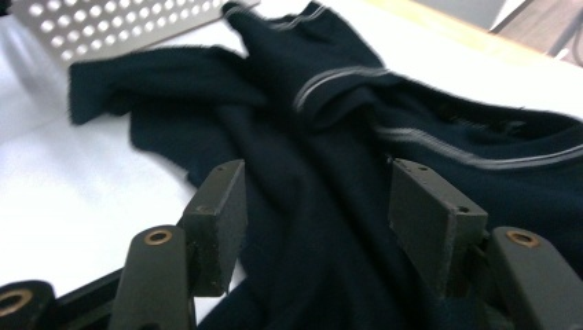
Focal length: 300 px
From where the picture was taken, the point at <297, 314> is about 0.16 metres away.
Judging by eye, the point at <220, 211> is 0.07 metres from the camera.
The point at <85, 91> sits 0.25 metres from the camera.
In this image, the depth of the point at <553, 81> is roughly 0.35 metres.
The z-distance from the camera to the point at <360, 206> is 0.20 metres.
